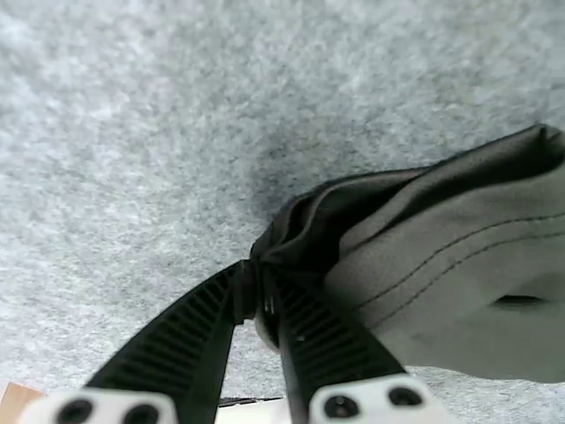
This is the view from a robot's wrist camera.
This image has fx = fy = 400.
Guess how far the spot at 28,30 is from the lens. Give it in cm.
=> Its depth is about 8.2 centimeters.
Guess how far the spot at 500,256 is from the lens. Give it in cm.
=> Its depth is about 12.1 centimeters.
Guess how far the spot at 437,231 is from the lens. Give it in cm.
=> Its depth is about 11.6 centimeters.
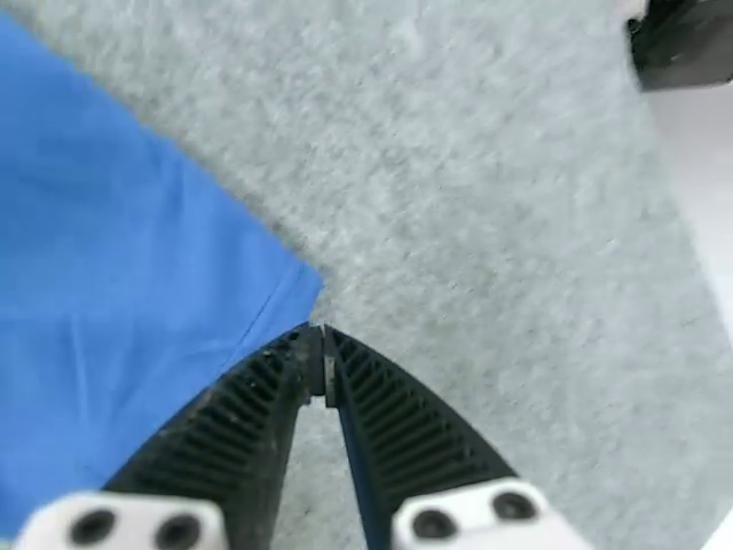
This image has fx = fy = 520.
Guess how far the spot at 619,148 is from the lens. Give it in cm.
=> Its depth is about 28.7 centimeters.
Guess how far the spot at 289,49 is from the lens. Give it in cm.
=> Its depth is about 21.2 centimeters.
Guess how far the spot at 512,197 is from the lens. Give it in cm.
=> Its depth is about 26.7 centimeters.
